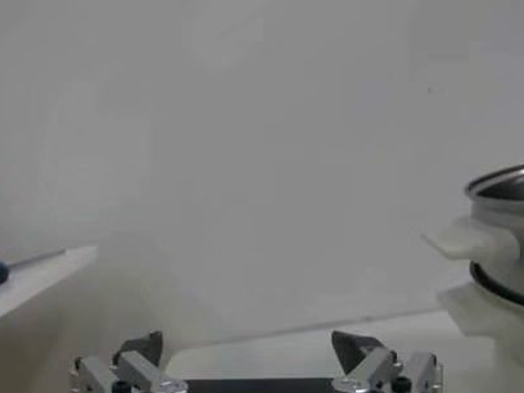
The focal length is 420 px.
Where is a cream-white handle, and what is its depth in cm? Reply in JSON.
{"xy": [474, 242], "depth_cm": 29.8}
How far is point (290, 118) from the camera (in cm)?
61.9
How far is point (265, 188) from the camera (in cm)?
64.6
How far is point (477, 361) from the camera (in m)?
0.489
